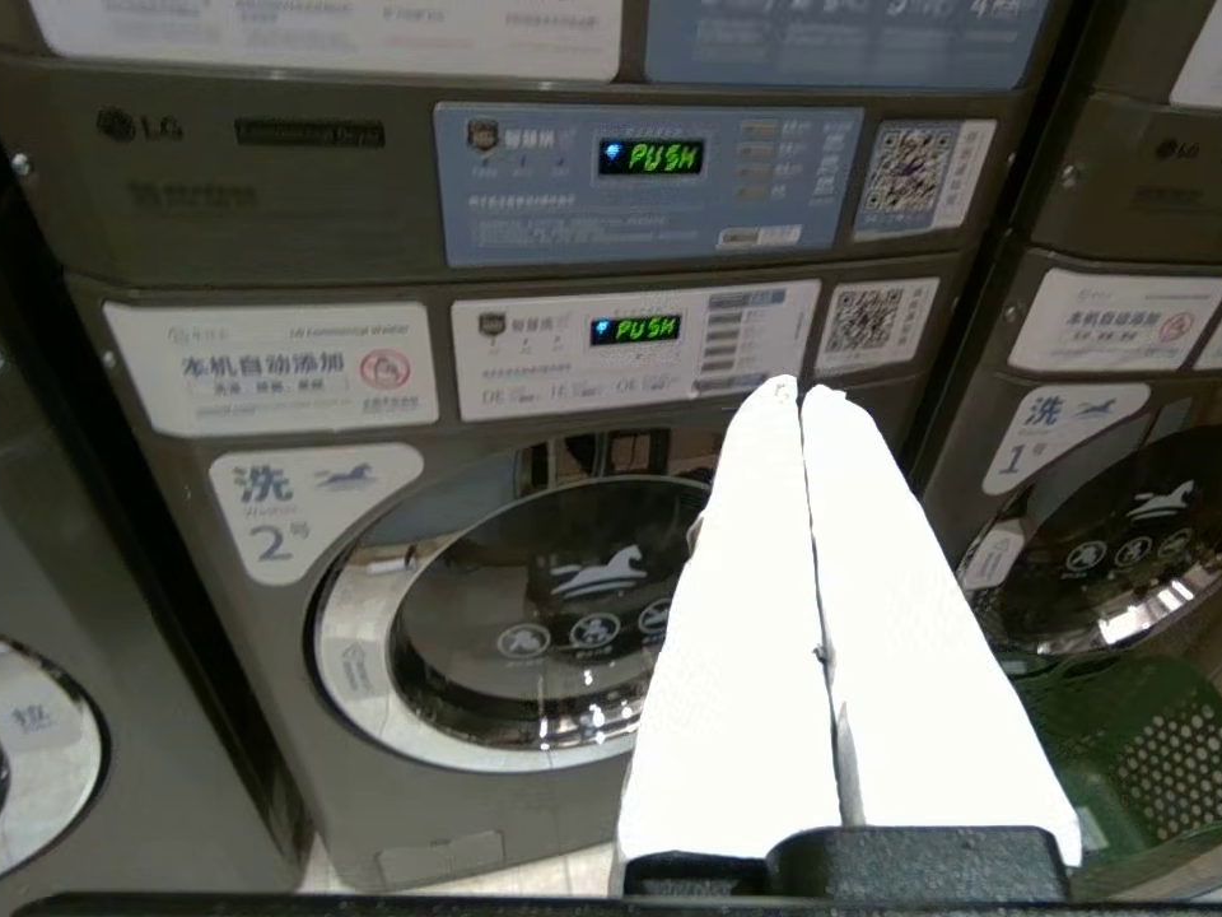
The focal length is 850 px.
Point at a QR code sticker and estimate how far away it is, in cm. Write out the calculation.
Position in the image: (917, 148)
Edges: (897, 212), (920, 127)
Apparent span = sqrt((920 - 897)**2 + (212 - 127)**2) = 88 px
Actual span ~ 6.2 cm
Distance from the camera = focal length * actual span / apparent span = 850 * 6.2 / 88 = 59.9 cm
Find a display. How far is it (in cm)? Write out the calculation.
Position in the image: (628, 157)
Edges: (598, 157), (703, 157)
Apparent span = 703 - 598 = 105 px
Actual span ~ 6.8 cm
Distance from the camera = focal length * actual span / apparent span = 850 * 6.8 / 105 = 55.0 cm
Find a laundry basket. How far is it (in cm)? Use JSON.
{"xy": [1171, 781], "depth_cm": 134.6}
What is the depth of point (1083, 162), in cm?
67.8
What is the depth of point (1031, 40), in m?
0.589
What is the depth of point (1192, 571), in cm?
121.4
